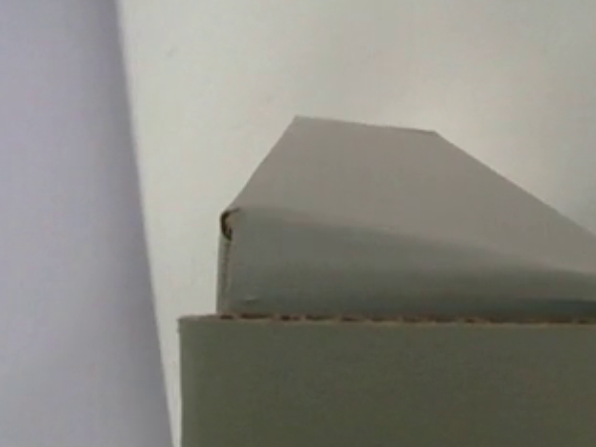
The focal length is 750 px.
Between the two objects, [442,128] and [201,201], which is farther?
[201,201]

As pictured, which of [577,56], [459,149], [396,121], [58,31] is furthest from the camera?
[58,31]

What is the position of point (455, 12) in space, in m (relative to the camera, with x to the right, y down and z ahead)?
(0.063, -0.085, 0.294)

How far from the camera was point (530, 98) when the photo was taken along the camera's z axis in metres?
0.259

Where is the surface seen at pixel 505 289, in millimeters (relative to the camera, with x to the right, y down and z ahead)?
(17, 5, 59)

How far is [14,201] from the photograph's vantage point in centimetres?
72.2

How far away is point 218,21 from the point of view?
530 mm

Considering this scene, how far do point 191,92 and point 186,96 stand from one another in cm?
1.7

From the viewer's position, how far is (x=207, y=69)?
0.563 metres

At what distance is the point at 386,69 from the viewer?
1.128ft

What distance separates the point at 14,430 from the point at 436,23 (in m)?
0.562

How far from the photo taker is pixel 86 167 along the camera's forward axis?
0.755 meters

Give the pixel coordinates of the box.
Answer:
(405, 218)

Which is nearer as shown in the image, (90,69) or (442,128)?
(442,128)

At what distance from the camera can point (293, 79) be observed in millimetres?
434

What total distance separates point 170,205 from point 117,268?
117 mm

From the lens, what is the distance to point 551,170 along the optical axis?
25.3 centimetres

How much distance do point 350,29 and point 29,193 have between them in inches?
17.90
